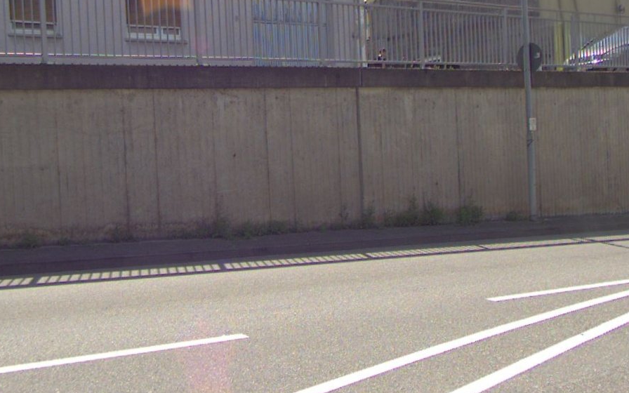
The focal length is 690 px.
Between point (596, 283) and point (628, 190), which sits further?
point (628, 190)

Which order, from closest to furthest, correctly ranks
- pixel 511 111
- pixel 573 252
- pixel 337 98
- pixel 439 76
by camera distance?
pixel 573 252 < pixel 337 98 < pixel 439 76 < pixel 511 111

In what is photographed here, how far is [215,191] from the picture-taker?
10.7 metres

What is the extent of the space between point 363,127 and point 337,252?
3.33 metres

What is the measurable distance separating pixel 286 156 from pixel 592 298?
214 inches

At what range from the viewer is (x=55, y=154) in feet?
29.8

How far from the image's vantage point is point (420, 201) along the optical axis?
44.5ft

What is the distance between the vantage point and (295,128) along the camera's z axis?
11651 millimetres

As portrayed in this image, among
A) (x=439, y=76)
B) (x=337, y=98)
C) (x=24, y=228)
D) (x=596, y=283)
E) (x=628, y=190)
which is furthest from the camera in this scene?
(x=628, y=190)

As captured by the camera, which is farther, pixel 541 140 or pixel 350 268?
pixel 541 140

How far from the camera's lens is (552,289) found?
25.4ft

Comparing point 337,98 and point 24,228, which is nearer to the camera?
point 24,228

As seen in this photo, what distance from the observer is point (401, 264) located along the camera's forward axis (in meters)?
9.13

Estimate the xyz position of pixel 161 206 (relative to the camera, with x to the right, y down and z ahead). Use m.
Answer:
(-2.29, 0.16, 10.15)

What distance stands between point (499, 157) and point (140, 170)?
8104 mm

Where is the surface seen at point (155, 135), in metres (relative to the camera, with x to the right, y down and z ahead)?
(-2.37, -0.87, 10.02)

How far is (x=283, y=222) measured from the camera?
454 inches

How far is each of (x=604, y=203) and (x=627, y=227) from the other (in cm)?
287

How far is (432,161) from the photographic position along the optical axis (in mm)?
13689

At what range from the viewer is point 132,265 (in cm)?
831

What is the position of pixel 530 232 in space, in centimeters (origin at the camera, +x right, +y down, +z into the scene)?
(375, 59, 1305)

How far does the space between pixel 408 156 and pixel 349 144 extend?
147 centimetres

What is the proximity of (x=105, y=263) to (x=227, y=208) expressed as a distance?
2915 mm
